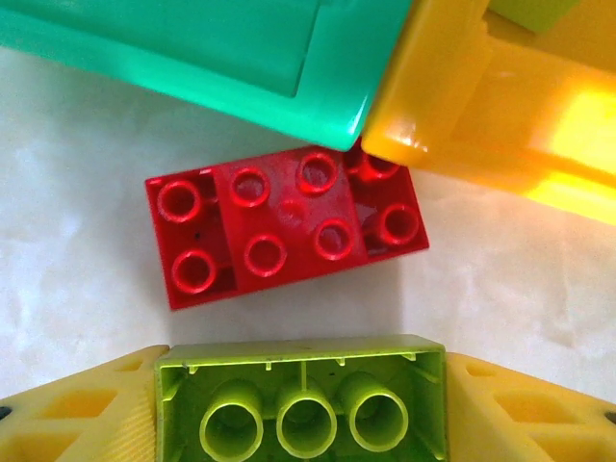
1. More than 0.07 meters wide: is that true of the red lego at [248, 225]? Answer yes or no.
No.
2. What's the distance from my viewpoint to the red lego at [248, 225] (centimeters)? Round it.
About 9 centimeters.
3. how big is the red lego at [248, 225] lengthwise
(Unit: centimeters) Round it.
About 6 centimeters.
